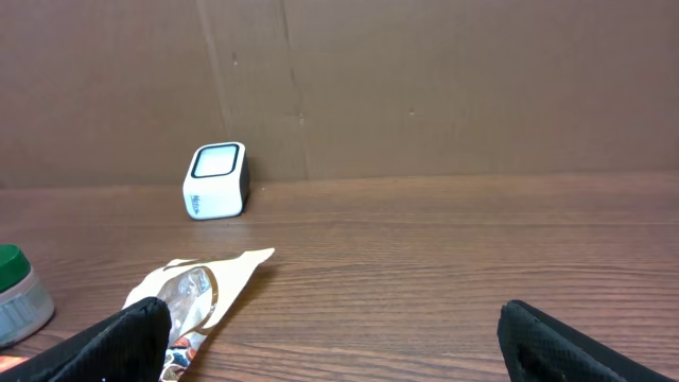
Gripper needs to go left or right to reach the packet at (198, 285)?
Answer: left
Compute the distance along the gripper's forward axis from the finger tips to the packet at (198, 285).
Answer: 19.7 centimetres
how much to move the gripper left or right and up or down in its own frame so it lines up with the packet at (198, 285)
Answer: 13.8 centimetres to the left / 15.7 centimetres down
